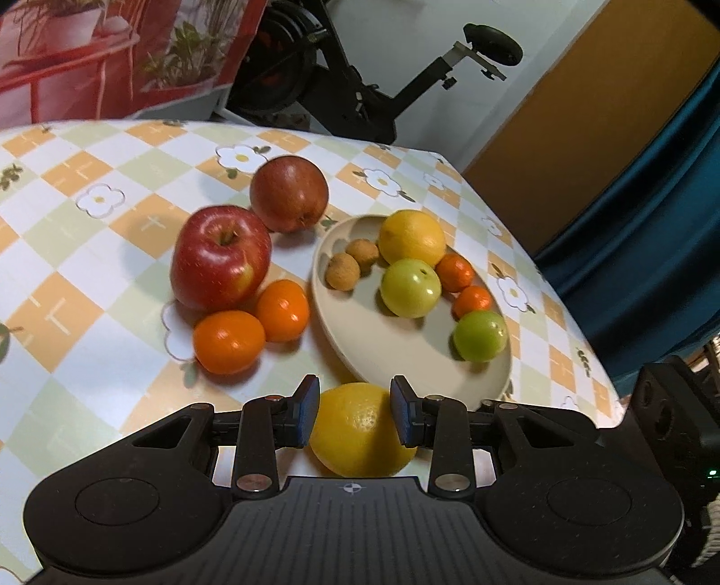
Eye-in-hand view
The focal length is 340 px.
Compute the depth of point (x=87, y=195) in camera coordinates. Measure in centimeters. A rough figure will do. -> 20 cm.
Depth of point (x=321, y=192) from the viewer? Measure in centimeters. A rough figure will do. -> 26 cm.
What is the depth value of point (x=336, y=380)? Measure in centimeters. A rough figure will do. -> 22 cm.
